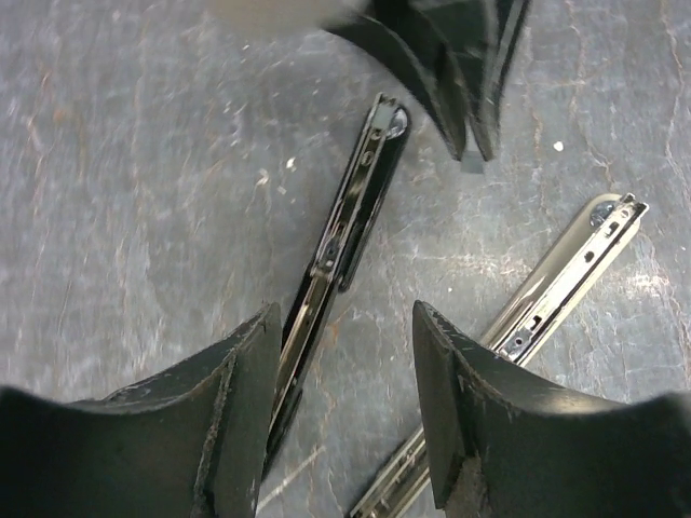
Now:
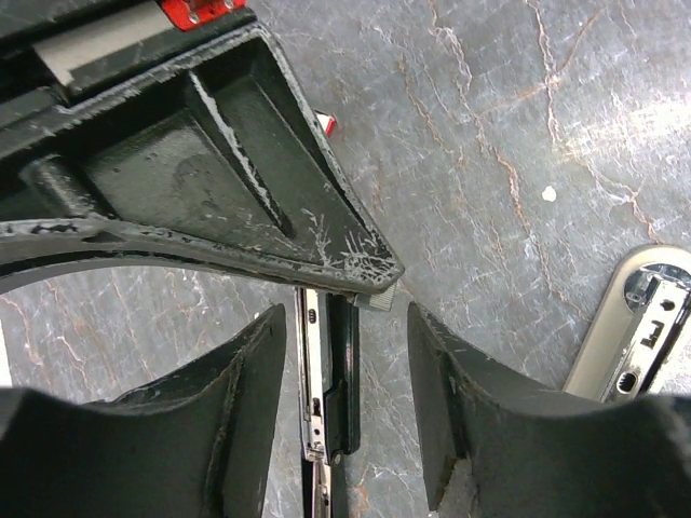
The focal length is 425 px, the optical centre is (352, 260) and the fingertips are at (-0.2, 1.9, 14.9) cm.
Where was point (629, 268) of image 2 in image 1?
[595, 202]
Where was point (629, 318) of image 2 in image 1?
[590, 230]
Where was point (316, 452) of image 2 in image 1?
[324, 270]
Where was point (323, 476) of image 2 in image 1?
[319, 292]
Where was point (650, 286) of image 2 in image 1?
[610, 209]
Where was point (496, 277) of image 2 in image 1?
[507, 187]
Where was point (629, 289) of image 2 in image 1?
[594, 212]
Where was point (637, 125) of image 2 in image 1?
[620, 125]
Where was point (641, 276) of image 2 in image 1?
[603, 206]
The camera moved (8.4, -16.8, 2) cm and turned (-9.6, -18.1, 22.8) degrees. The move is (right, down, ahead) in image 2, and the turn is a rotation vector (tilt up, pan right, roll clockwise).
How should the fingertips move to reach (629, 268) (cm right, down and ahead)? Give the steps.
In image 1: (595, 202)
Lens distortion: small
Corrected for the turn = (595, 202) rotated by (9.6, 18.1, -22.8) degrees = (765, -57)
Disparity in y = -57 − 268 = -325 px
Pixels from centre = -57 − 260 = -317 px
Depth = (focal length × move down − pixels from centre × move ahead) ÷ disparity = (425 × (-16.8) − (-317) × 2) ÷ (-325) = (-7140 − (-634)) ÷ (-325) = -6506 ÷ (-325) = 20.0 cm
Right of the camera ≈ 13.2 cm
Down from the camera ≈ 0.4 cm
From the fingertips = (right, down, depth) − fingertips = (13.2, 0.4, 20.0) − (-0.2, 1.9, 14.9) = (13.4, -1.5, 5.1) cm
Is that point where the fingertips would close? no
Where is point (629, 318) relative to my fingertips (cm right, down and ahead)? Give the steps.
In image 1: (590, 230)
Lens distortion: small
Corrected for the turn = (590, 230) rotated by (9.6, 18.1, -22.8) degrees = (769, -16)
Disparity in y = -16 − 318 = -334 px
Pixels from centre = -16 − 260 = -276 px
Depth = (focal length × move down − pixels from centre × move ahead) ÷ disparity = (425 × (-16.8) − (-276) × 2) ÷ (-334) = (-7140 − (-552)) ÷ (-334) = -6588 ÷ (-334) = 19.7 cm
Right of the camera ≈ 13.0 cm
Down from the camera ≈ 2.8 cm
From the fingertips = (right, down, depth) − fingertips = (13.0, 2.8, 19.7) − (-0.2, 1.9, 14.9) = (13.2, 0.9, 4.8) cm
Is that point where the fingertips would close? no
